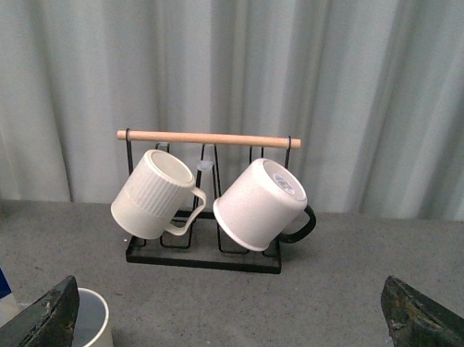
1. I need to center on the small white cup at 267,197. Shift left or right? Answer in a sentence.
From the hand's current position, the small white cup at 267,197 is to the right.
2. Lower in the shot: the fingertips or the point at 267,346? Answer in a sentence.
In the shot, the point at 267,346 appears lower than the fingertips.
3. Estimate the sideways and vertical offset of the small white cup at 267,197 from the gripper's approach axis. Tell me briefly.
Go 7.8 centimeters to the right and 14.1 centimeters down.
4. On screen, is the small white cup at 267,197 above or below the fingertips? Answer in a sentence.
The small white cup at 267,197 appears above the fingertips in the 2D image.
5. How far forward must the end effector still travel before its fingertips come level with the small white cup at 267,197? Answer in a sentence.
Measured along the approach axis, the fingertips are short of the small white cup at 267,197 by 30.0 centimeters.
